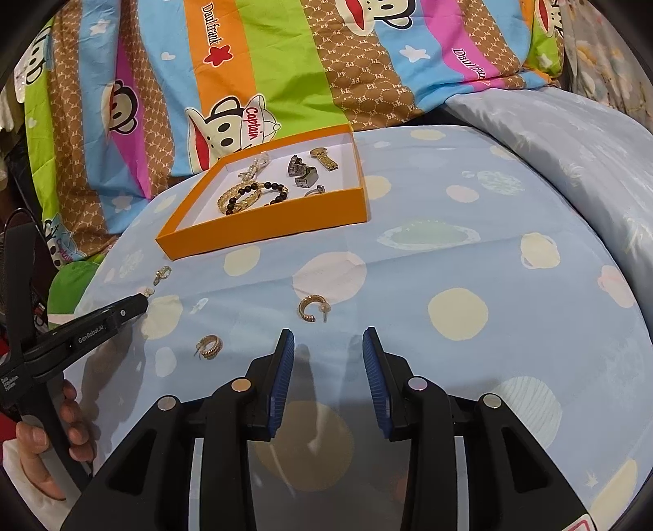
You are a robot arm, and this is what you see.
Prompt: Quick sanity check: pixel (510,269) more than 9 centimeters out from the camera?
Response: yes

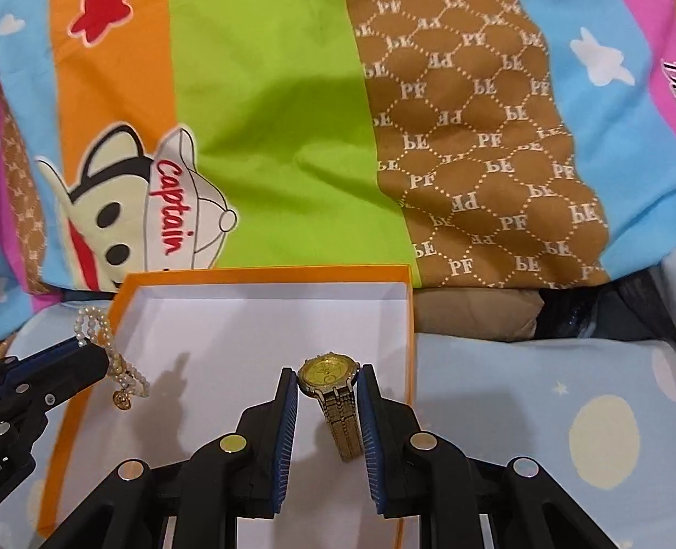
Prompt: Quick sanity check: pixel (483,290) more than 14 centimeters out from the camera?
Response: yes

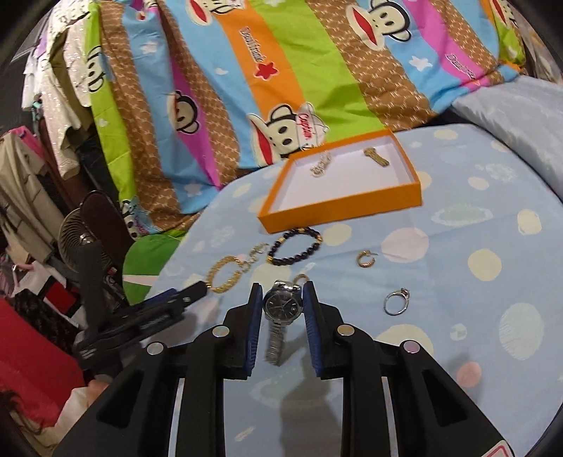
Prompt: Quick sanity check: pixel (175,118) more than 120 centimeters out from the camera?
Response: no

